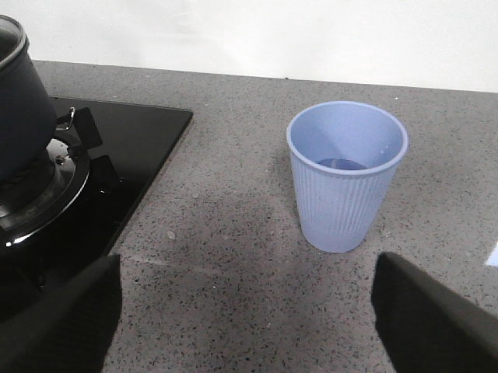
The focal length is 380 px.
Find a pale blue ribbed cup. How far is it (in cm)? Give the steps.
Location: (355, 137)
Edge pixels: (302, 231), (364, 103)
Size in pixels = sqrt((364 - 302)**2 + (231 - 103)**2) = 142 px
Actual size ~ 11.6 cm
Depth = focal length * actual size / size in pixels = 380 * 11.6 / 142 = 31.0 cm
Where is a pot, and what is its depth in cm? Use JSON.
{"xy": [28, 116], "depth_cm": 31.9}
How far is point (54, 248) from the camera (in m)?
0.340
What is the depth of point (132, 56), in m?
0.569
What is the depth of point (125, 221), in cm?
35.9
